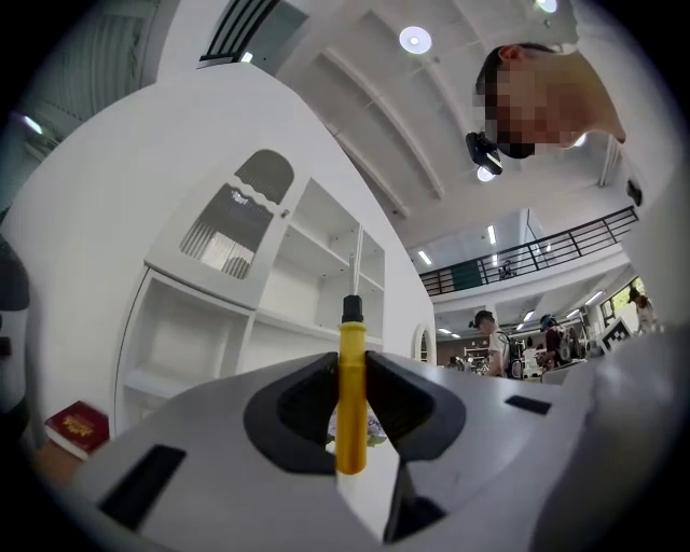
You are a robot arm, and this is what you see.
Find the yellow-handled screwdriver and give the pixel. (350, 355)
